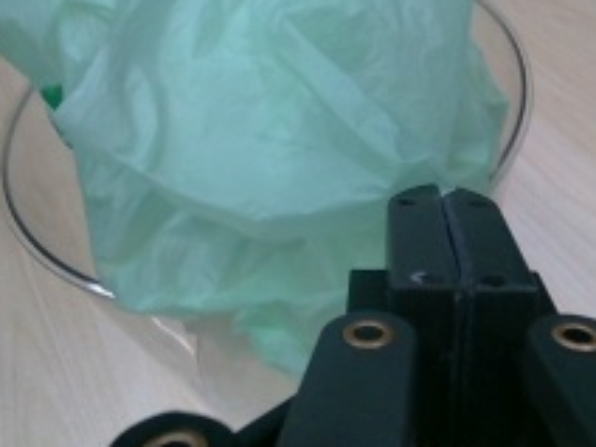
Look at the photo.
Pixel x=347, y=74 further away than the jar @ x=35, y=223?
no
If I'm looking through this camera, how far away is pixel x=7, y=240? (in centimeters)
39.2 cm.
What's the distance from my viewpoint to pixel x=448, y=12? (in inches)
4.7 in, roughly.
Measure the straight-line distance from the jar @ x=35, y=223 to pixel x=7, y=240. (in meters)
Straight line: 0.018 m.
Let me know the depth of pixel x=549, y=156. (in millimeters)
359 mm, roughly.
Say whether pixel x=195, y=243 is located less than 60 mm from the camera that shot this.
no
